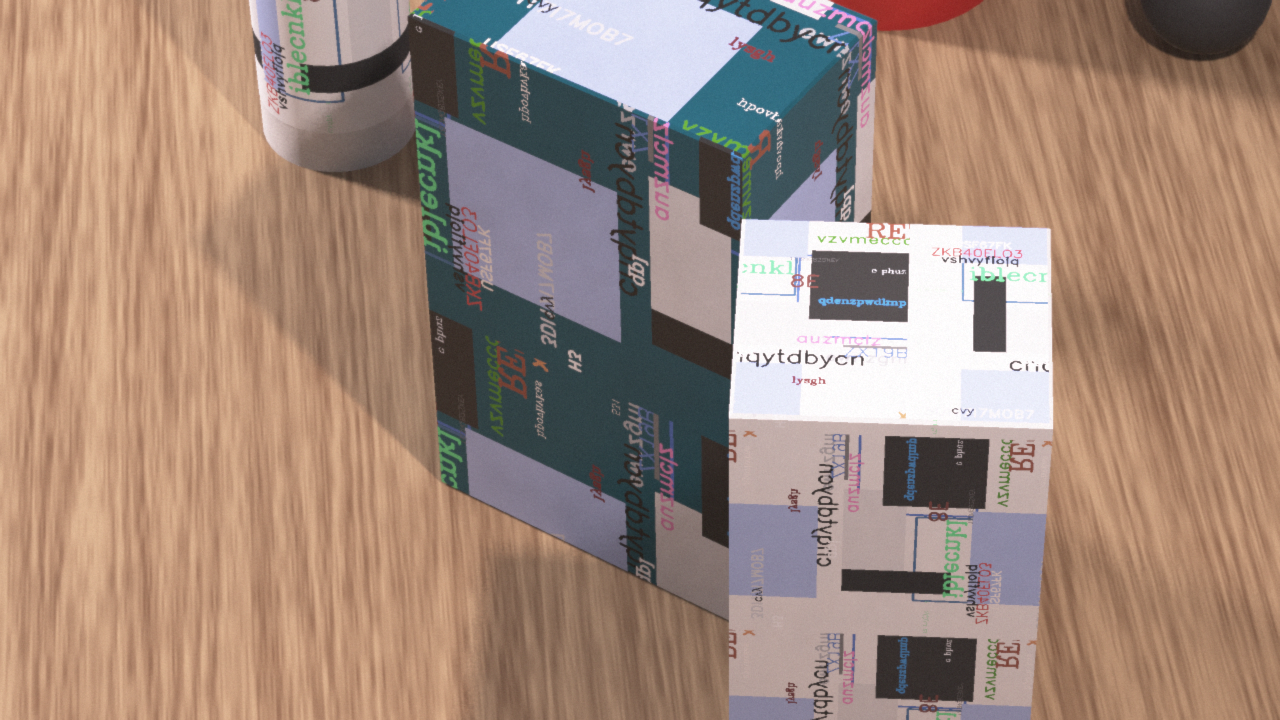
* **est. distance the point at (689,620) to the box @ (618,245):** 0.120 meters.
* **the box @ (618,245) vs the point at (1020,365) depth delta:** 0.139 meters.
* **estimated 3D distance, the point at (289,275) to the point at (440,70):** 0.182 meters.
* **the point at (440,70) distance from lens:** 0.978 meters.
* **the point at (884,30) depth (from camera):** 1.220 meters.
